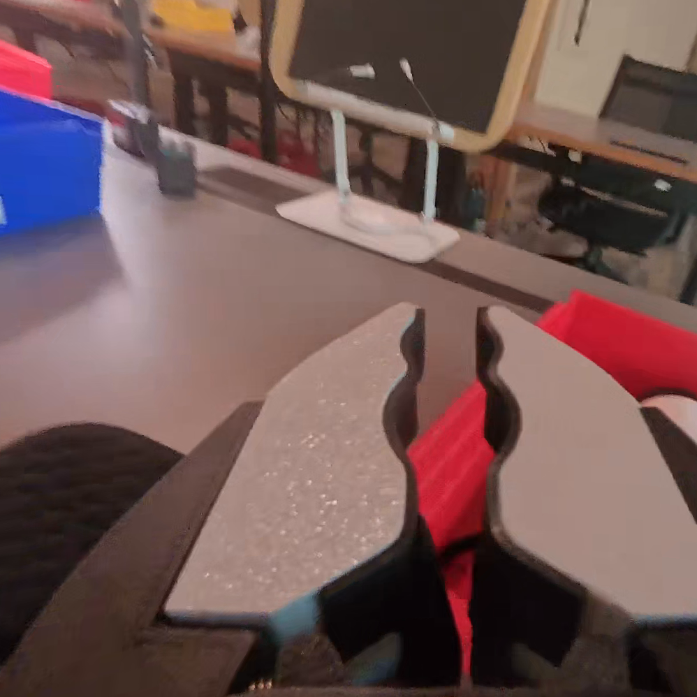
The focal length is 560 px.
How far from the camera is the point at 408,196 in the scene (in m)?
2.47

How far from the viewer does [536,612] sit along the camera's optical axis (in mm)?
68

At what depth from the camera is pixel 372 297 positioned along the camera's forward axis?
0.62 metres

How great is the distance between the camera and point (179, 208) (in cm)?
77.9

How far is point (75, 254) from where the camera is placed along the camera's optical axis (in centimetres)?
62.9

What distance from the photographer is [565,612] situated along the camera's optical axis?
64 millimetres

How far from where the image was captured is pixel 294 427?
0.09 metres

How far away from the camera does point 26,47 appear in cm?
328.2

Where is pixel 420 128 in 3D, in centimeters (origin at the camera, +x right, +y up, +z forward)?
(9.4, 26.6, 67.3)

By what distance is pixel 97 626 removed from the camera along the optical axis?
68mm
